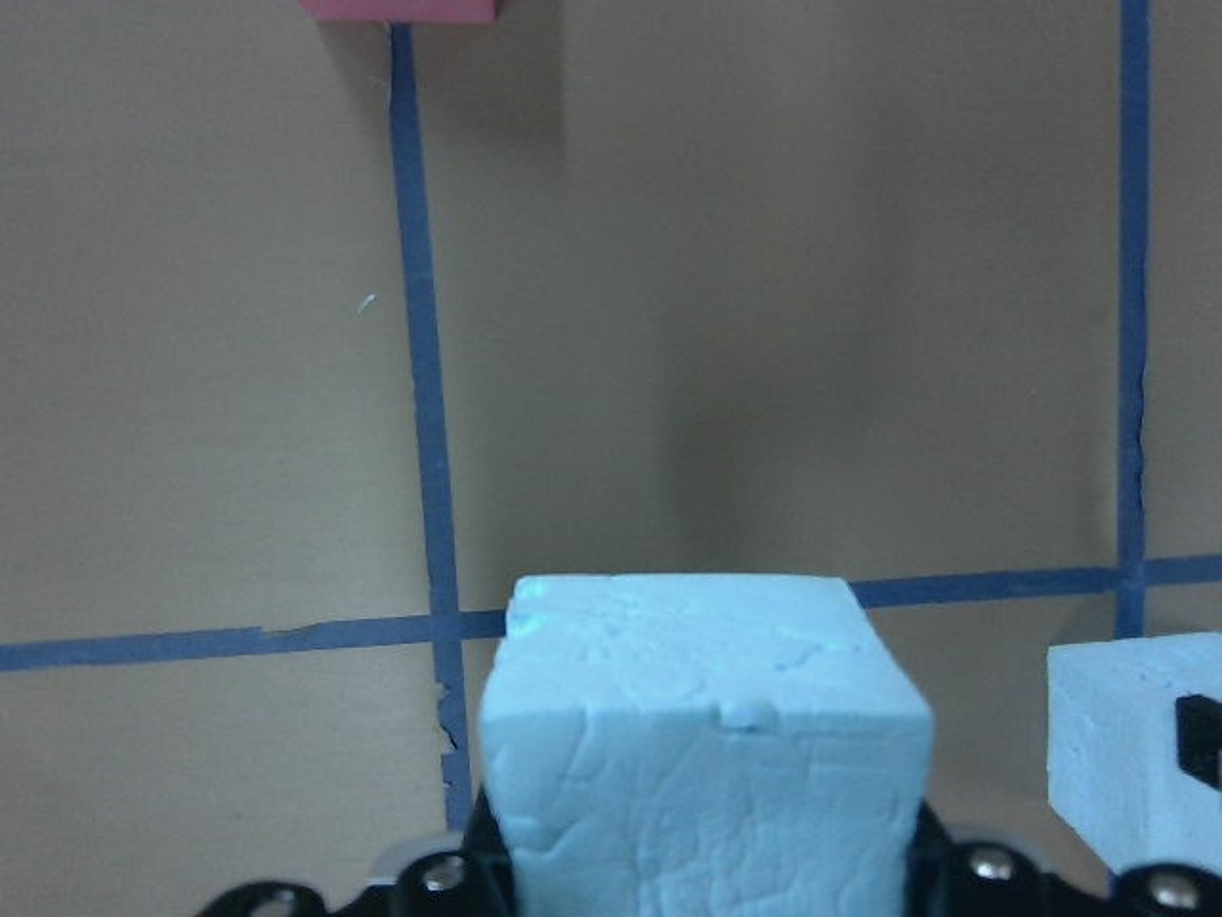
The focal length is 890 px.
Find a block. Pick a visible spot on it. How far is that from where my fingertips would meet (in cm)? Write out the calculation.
Where the fingertips would meet: at (684, 779), depth ≈ 16.0 cm
Block: at (707, 744), depth ≈ 11.6 cm
Forward = object depth - fingertip depth = 11.6 - 16.0 = -4.4 cm
Right of the fingertips ≈ -0.1 cm
Down from the fingertips ≈ -2.1 cm
Distance = √(forward² + right² + down²) = √((-4.4)² + (-0.1)² + (-2.1)²) = 4.9 cm
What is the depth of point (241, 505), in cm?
30.4
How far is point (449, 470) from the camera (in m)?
0.303
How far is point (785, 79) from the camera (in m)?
0.291
